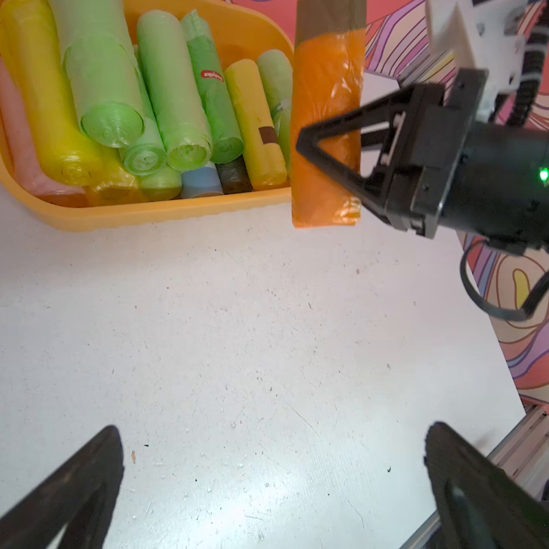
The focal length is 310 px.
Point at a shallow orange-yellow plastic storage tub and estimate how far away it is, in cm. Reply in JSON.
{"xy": [255, 29], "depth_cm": 41.3}
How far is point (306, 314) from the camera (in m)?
0.399
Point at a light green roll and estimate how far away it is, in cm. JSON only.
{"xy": [182, 122], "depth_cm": 27.7}
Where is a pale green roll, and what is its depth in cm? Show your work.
Position in the image: (161, 185)
Opposite edges: (143, 194), (180, 176)
Size in the image = √((180 - 143)² + (194 - 176)²) = 41 px
Physical size ≈ 4.0 cm
Distance = focal length · physical size / size in the image = 310 · 4.0 / 41 = 30.2 cm
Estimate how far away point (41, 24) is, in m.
0.243
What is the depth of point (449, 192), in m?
0.166
